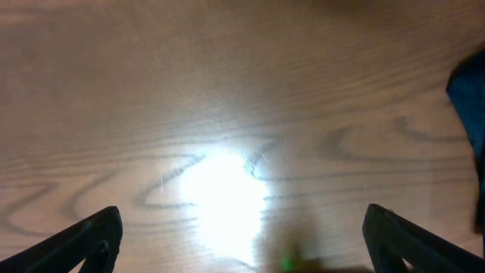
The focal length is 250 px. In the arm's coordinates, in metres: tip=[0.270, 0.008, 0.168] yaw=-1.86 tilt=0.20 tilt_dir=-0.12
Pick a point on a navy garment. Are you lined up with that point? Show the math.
Navy garment: at (465, 89)
Where the gripper would land: (246, 129)
Error right in the picture: about 0.216 m
Error up in the picture: about 0.046 m
Picture right, in the arm's axes = (cos(yaw), sin(yaw)) = (cos(-1.86), sin(-1.86)) = (-0.285, -0.958)
Picture up, in the arm's axes = (-sin(yaw), cos(yaw)) = (0.958, -0.285)
Move = error right * picture right + error up * picture up = 0.216 * (-0.285, -0.958) + 0.046 * (0.958, -0.285) = (-0.017, -0.220) m
Target = tip + move = (0.270, 0.008) + (-0.017, -0.220) = (0.253, -0.212) m
Length of the move = sqrt((-0.017)^2 + (-0.220)^2) = 0.221 m
Lined up (within 0.02 m)? 0.221 >= 0.02, so no
